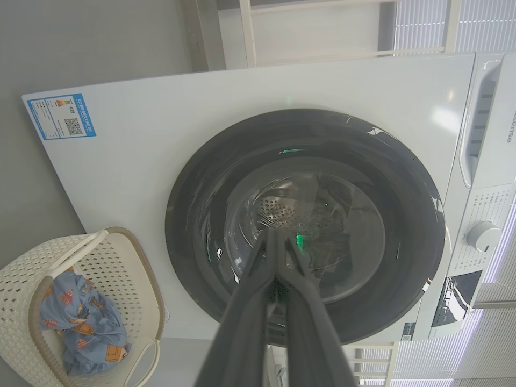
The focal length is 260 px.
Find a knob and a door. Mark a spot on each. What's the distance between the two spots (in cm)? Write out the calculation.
Knob: at (481, 236), depth ~ 46.0 cm
Door: at (192, 215), depth ~ 44.7 cm
Difference across the image ~ 50.7 cm
Depth difference = 46.0 - 44.7 = 1.3 cm
Distance = sqrt(difference across the image**2 + depth difference**2) = sqrt(50.7**2 + 1.3**2) = 50.7 cm
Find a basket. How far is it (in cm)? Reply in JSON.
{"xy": [9, 290], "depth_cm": 34.0}
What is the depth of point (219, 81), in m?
0.376
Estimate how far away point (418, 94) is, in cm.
36.7
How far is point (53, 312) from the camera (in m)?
0.398
